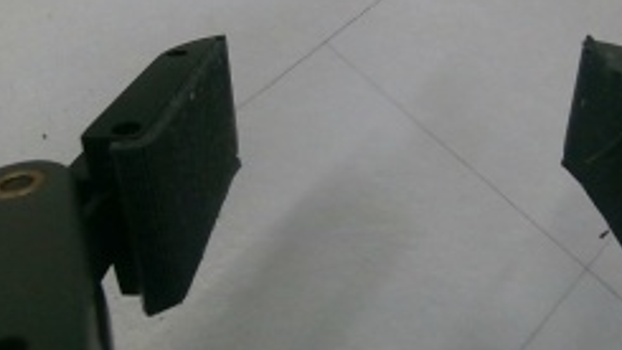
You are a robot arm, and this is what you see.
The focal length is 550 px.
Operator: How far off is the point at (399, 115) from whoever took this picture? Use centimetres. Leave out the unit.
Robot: 15.0
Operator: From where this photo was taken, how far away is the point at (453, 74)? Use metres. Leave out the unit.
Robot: 0.154
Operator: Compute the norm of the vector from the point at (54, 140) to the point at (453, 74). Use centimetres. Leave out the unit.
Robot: 11.0
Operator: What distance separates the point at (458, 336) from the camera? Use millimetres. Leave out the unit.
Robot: 126
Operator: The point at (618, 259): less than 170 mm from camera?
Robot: yes
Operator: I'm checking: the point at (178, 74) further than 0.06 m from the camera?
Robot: yes
